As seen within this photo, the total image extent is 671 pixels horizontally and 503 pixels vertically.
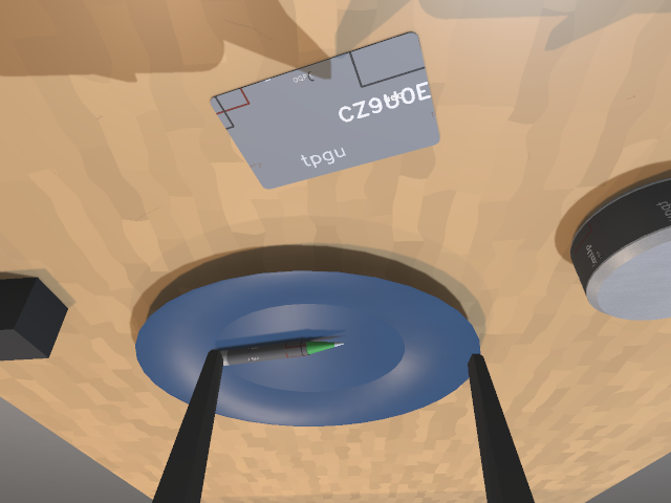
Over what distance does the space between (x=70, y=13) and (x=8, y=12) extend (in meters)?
0.021

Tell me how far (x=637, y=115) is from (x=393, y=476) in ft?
1.922

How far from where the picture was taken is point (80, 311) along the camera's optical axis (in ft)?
1.048

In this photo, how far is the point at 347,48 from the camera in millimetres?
179

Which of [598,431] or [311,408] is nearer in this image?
[311,408]

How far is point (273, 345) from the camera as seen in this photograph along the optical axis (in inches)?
13.62

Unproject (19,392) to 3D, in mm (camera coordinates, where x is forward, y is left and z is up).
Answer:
(421, 277, -124)

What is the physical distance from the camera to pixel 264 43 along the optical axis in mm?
177

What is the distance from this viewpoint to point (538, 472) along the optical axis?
2.141ft

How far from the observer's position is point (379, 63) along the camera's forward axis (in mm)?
183

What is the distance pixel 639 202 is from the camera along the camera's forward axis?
22.8cm

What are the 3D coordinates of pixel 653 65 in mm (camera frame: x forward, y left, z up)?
(186, -124, 72)

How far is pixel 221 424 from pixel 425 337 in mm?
266

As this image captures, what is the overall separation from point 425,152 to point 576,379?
0.303 m

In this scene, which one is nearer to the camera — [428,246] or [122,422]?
[428,246]

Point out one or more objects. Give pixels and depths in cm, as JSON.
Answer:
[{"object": "pen", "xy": [275, 351], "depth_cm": 34.2}, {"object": "can", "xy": [628, 254], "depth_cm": 22.5}, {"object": "plate", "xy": [325, 388], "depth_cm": 41.3}, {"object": "card", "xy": [332, 113], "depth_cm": 20.0}, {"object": "block", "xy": [28, 319], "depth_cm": 27.9}]

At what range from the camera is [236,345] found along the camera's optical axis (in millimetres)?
350

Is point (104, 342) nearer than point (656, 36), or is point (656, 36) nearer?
point (656, 36)
